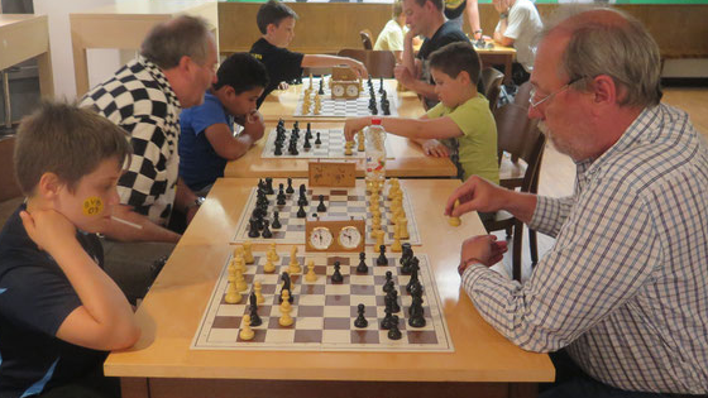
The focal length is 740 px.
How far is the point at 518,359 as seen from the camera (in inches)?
53.1

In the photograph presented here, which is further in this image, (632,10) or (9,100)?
(632,10)

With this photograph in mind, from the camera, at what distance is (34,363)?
5.01 ft

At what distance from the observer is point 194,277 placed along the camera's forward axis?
1664 mm

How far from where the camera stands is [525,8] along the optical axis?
6213mm

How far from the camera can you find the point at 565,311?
4.48ft

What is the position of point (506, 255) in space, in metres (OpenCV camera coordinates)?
(0.78, 0.29, 3.80)

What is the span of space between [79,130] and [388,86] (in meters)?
3.00

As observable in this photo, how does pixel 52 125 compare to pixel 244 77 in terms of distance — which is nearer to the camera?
pixel 52 125

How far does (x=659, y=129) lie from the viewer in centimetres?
146

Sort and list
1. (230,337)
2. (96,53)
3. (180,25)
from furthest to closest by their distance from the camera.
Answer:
(96,53) > (180,25) > (230,337)

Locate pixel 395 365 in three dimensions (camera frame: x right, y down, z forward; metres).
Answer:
(0.07, 0.30, 1.32)

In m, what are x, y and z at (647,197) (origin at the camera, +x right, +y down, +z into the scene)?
(0.53, 0.00, 1.35)

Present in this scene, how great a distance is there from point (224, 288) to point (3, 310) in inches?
17.5

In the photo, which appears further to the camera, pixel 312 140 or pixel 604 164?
pixel 312 140

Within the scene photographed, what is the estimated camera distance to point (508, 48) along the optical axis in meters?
6.35

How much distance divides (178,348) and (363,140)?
1627 mm

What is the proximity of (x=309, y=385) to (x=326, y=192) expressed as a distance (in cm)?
101

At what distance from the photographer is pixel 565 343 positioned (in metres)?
1.40

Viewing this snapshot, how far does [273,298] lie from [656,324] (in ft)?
2.52

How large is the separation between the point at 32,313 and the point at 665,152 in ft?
4.10

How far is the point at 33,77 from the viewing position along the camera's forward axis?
7.09 metres

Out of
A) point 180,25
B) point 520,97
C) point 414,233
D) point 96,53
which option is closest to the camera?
point 414,233
